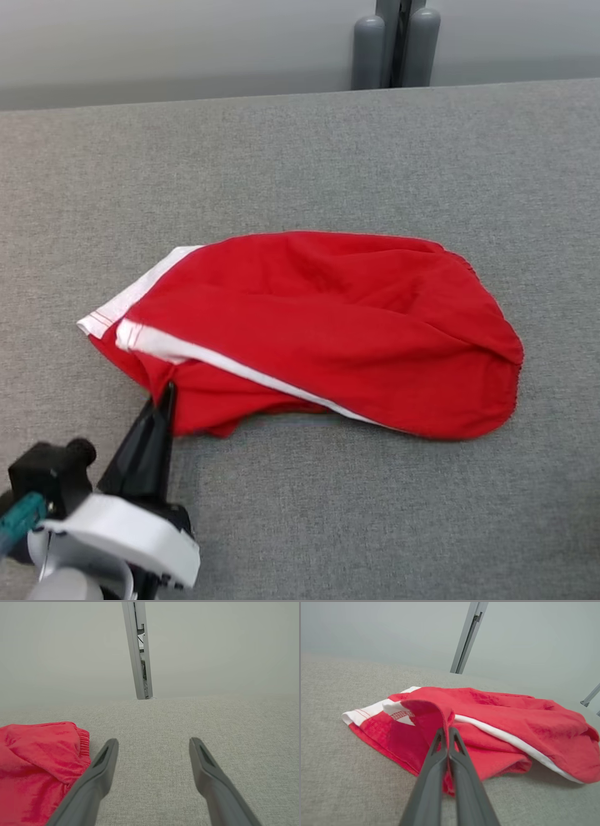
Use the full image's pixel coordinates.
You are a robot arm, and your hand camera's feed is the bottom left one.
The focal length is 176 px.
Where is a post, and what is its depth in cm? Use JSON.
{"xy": [137, 642], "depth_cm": 62.2}
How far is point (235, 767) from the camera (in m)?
0.212
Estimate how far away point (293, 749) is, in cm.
23.4
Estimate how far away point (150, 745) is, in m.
0.259
